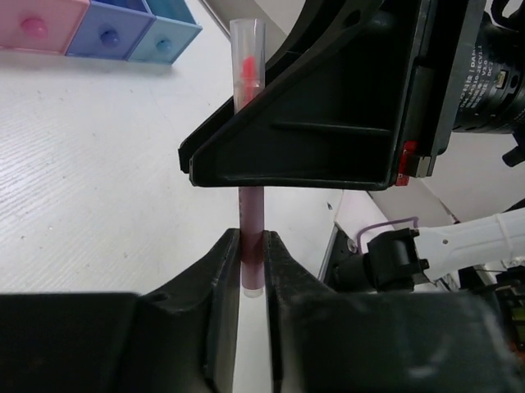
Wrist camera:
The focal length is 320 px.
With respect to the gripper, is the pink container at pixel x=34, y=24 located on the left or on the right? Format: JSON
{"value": "left"}
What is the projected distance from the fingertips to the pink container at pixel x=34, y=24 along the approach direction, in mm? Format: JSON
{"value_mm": 218}
